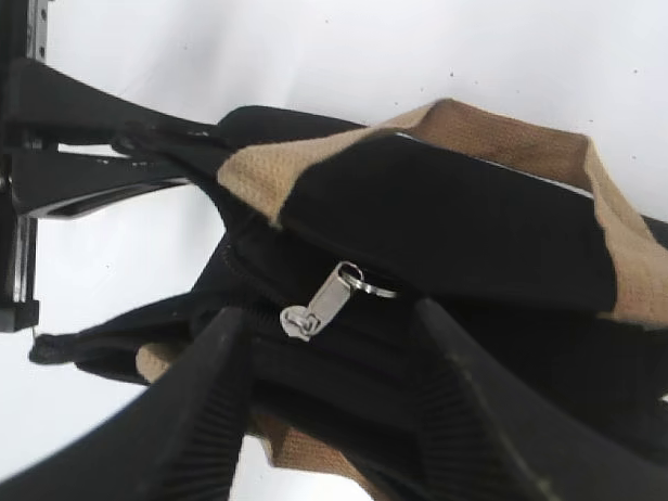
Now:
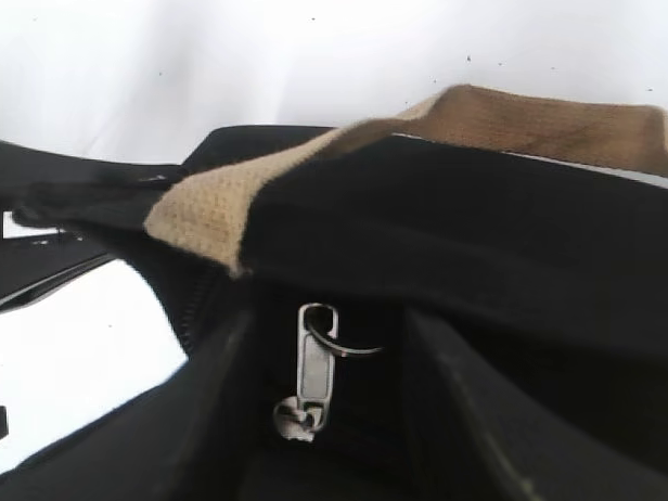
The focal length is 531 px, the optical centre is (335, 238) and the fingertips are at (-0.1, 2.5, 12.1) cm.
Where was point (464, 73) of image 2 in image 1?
[447, 86]
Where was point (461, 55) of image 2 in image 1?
[446, 71]
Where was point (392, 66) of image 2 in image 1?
[388, 72]
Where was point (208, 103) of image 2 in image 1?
[228, 80]
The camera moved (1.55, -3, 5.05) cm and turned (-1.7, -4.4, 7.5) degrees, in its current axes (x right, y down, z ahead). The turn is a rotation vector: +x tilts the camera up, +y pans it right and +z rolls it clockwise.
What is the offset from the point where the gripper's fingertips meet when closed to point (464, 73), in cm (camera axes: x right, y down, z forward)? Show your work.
In image 1: (447, 86)
Lens distortion: small
With the camera's turn undone = (447, 86) rotated by (1.7, 4.4, -7.5) degrees = (469, 49)
Parallax in y = 49 - 73 = -24 px
Pixels from centre = 49 - 238 = -189 px
Depth = (focal length · move down - pixels from centre · move ahead) / parallax = (531 · (-3) - (-189) · 5.05) / (-24) = (-1593 - (-954.45)) / (-24) = -638.55 / (-24) = 26.6 cm
Right of the camera = (x - centre x) · depth / focal length = (464 - 335) · 26.6 / 531 = 6.5 cm
Down from the camera = (y - centre y) · depth / focal length = (73 - 238) · 26.6 / 531 = -8.3 cm
Offset = (right, down, depth) - fingertips = (6.5, -8.3, 26.6) - (-0.1, 2.5, 12.1) = (6.6, -10.8, 14.5) cm
Between the fingers? no
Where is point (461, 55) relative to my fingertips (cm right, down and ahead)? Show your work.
In image 1: (446, 71)
Lens distortion: small
With the camera's turn undone = (446, 71) rotated by (1.7, 4.4, -7.5) degrees = (466, 34)
Parallax in y = 34 - 55 = -21 px
Pixels from centre = 34 - 238 = -204 px
Depth = (focal length · move down - pixels from centre · move ahead) / parallax = (531 · (-3) - (-204) · 5.05) / (-21) = (-1593 - (-1030.2)) / (-21) = -562.8 / (-21) = 26.8 cm
Right of the camera = (x - centre x) · depth / focal length = (461 - 335) · 26.8 / 531 = 6.4 cm
Down from the camera = (y - centre y) · depth / focal length = (55 - 238) · 26.8 / 531 = -9.2 cm
Offset = (right, down, depth) - fingertips = (6.4, -9.2, 26.8) - (-0.1, 2.5, 12.1) = (6.5, -11.7, 14.7) cm
Between the fingers? no
